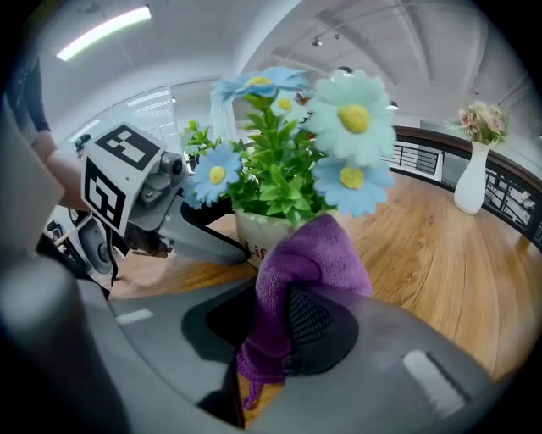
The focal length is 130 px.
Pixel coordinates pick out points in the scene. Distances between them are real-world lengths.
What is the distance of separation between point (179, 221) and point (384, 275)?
234mm

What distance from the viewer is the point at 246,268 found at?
15.8 cm

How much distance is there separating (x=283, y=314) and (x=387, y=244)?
182 millimetres

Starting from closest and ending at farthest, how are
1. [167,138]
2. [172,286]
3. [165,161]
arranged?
[165,161] < [172,286] < [167,138]

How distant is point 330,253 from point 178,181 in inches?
6.70

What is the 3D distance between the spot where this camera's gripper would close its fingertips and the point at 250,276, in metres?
0.051

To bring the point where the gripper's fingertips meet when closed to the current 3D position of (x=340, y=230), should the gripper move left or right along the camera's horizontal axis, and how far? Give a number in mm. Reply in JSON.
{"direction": "right", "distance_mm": 63}

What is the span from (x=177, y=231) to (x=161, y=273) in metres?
0.131

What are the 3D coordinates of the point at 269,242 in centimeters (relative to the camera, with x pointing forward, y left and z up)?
(11.6, 0.3, -2.5)

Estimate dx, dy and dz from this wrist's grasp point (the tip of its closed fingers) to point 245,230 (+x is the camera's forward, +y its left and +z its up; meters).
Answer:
(0.018, 0.020, 0.038)

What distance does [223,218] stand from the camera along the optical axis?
0.285 m

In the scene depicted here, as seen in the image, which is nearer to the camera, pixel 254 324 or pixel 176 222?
pixel 254 324

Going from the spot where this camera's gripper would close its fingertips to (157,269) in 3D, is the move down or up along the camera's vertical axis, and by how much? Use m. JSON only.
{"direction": "down", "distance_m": 0.038}

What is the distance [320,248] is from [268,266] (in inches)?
1.65

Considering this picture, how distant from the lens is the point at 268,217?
0.109m

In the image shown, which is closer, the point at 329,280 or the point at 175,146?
the point at 329,280

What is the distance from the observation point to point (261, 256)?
13.1 centimetres

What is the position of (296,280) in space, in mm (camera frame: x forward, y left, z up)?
(88, -18, -49)

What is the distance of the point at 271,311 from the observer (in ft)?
0.273

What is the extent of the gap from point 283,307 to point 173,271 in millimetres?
179

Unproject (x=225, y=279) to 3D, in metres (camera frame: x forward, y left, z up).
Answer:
(0.147, 0.059, -0.081)

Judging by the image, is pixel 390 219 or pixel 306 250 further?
pixel 390 219

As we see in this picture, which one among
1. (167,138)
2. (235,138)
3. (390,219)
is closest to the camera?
(390,219)

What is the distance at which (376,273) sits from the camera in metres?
0.122

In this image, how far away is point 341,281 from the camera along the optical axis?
87 millimetres

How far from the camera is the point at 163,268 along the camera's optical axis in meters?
0.166

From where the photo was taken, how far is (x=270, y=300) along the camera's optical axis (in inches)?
3.32
